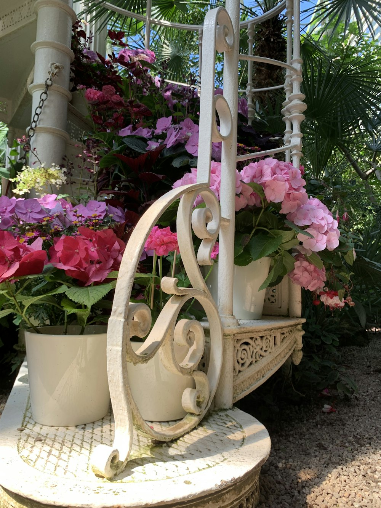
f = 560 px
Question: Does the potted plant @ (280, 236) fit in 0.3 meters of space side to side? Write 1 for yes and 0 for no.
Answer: 0

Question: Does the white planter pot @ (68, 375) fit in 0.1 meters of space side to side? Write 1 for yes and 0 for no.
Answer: 0

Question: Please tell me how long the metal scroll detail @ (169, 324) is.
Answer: 0.86 meters

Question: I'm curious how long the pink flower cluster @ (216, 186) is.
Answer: 0.17 meters

